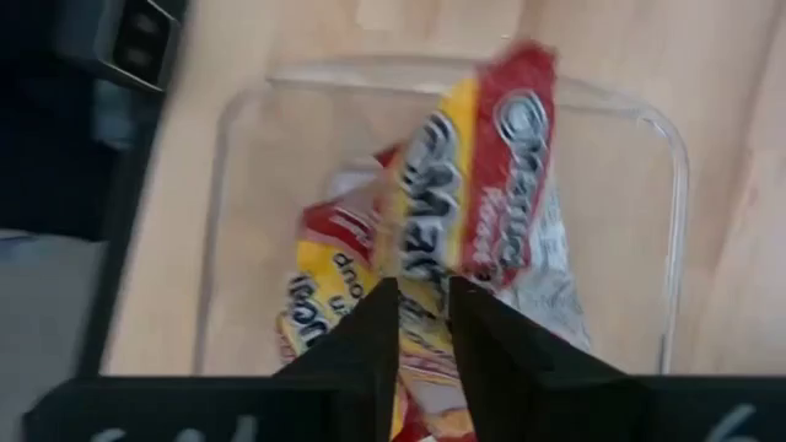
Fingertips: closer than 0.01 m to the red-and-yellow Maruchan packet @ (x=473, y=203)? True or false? False
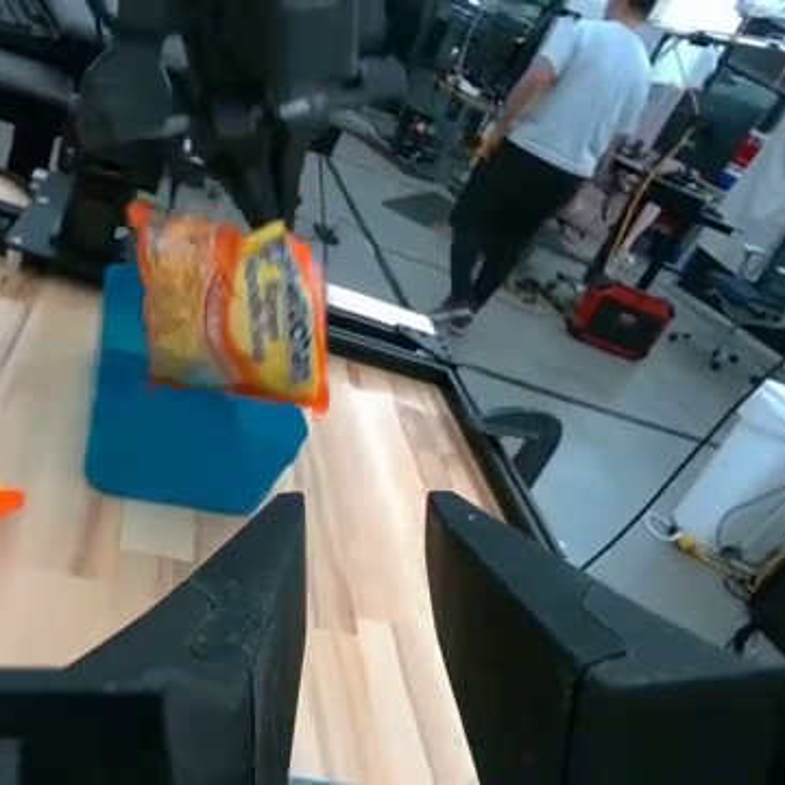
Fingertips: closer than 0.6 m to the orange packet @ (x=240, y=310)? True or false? True
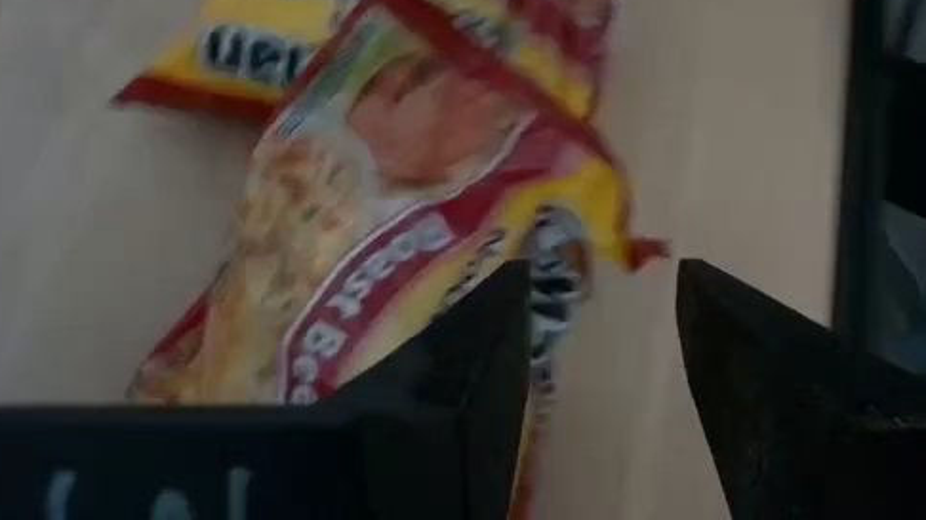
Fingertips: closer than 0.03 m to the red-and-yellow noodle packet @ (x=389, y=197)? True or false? False
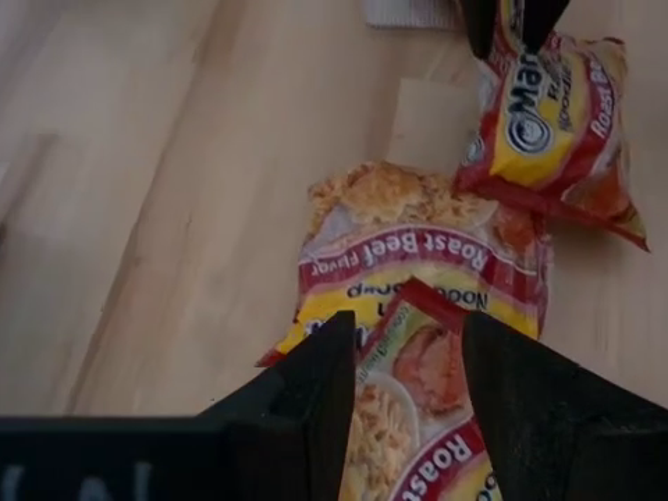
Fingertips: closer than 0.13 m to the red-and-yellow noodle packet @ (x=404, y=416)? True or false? True
